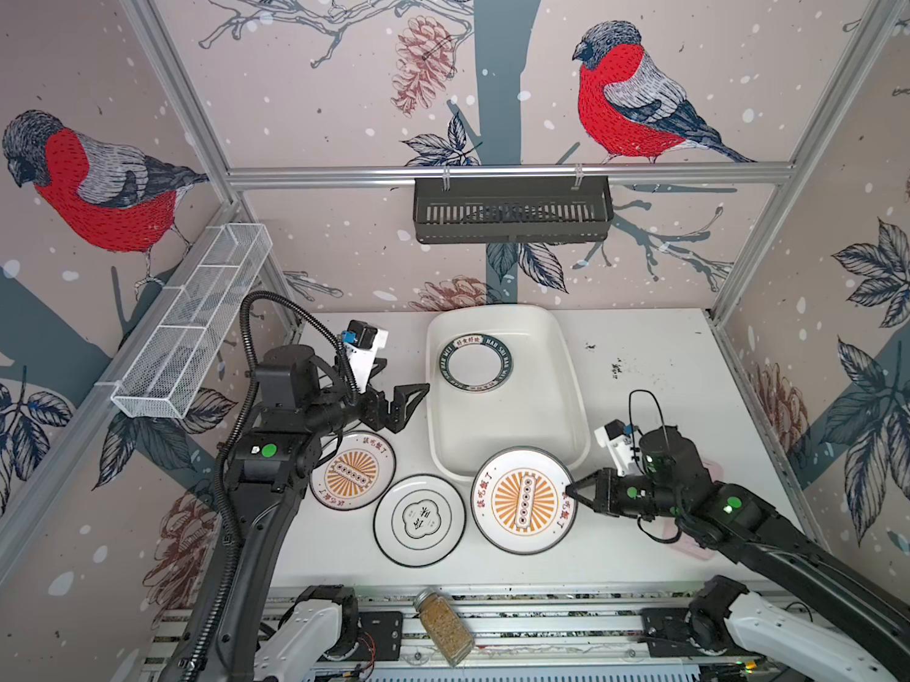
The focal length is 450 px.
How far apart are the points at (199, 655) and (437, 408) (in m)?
0.68
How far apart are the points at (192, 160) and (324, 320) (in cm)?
47.3
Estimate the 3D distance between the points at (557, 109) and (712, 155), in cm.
34.4
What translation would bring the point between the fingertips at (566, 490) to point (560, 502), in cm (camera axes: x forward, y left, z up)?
-0.4, 1.2, -1.8
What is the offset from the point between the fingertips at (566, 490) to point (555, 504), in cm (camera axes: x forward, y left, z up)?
-0.6, 1.9, -2.2
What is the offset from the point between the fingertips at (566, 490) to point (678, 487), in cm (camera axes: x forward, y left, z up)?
-17.2, -11.2, 5.7
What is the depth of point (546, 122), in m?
0.90
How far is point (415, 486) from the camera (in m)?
0.91
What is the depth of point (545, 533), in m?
0.72
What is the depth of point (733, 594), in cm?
65.7
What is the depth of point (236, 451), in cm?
48.4
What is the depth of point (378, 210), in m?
1.03
